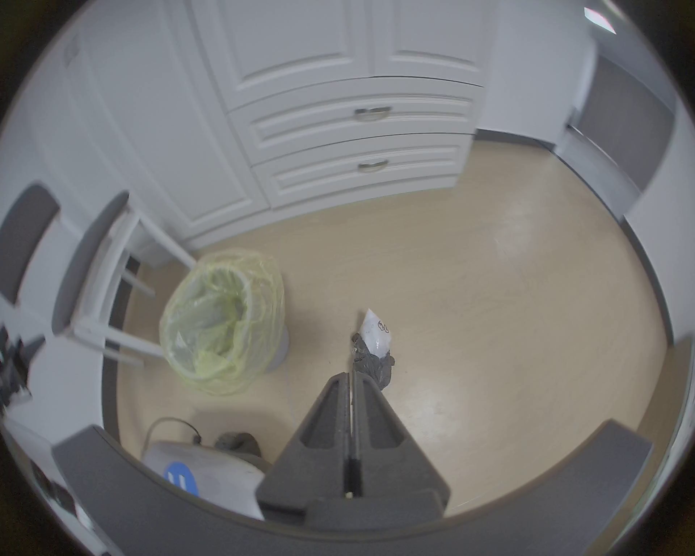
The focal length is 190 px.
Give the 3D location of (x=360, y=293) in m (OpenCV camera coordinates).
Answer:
(0.039, 0.046, 0.551)

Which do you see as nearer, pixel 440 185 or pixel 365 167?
pixel 365 167

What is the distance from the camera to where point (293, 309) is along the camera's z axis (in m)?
0.55

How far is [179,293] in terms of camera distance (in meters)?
0.32

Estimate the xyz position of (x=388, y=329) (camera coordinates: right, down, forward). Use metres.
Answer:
(0.110, 0.138, 0.490)

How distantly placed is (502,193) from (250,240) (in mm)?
1192

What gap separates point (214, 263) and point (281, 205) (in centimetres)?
40.4

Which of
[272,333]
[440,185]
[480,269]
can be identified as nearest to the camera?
[272,333]

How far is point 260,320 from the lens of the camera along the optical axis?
301mm

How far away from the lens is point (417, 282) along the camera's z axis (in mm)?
545

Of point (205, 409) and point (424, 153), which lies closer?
point (205, 409)

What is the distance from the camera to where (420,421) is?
0.37 meters

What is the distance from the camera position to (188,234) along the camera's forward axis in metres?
0.65

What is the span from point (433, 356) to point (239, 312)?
1.576ft

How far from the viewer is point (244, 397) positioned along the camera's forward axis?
43.0 cm

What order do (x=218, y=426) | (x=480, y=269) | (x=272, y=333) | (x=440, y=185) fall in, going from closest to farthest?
(x=272, y=333) → (x=218, y=426) → (x=480, y=269) → (x=440, y=185)

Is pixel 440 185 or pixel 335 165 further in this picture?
pixel 440 185

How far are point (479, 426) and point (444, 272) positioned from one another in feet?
1.47

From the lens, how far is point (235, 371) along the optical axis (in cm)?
25.6

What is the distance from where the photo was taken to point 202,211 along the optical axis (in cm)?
58.8

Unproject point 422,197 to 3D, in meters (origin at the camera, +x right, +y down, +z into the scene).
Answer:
(0.318, -0.343, 0.728)

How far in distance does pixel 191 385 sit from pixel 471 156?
5.027 feet

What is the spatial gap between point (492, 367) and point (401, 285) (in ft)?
1.16
